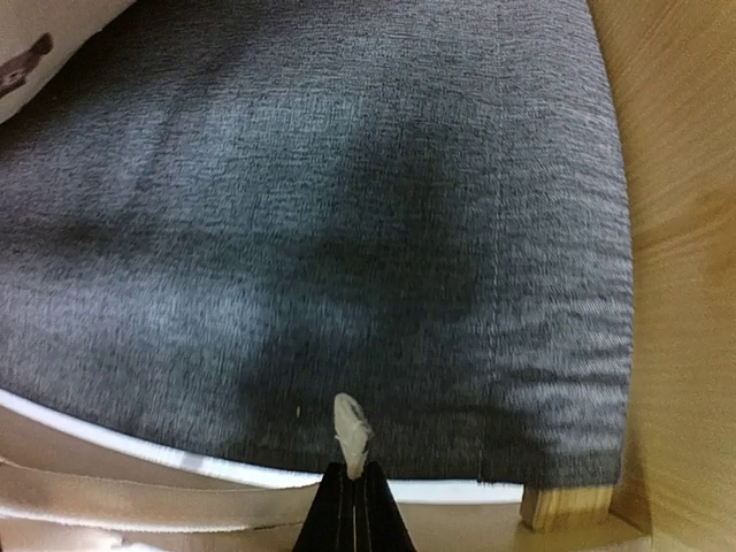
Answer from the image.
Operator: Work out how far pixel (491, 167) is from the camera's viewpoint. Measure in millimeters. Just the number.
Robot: 133
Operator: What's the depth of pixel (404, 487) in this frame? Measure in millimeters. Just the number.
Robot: 116
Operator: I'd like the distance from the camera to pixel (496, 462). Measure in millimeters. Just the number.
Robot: 113
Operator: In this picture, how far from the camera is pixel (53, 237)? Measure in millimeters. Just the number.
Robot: 133
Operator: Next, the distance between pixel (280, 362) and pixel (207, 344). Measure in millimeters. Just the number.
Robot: 26
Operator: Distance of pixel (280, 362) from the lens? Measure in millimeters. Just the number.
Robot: 124
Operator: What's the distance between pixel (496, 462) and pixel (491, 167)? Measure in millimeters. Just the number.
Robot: 101
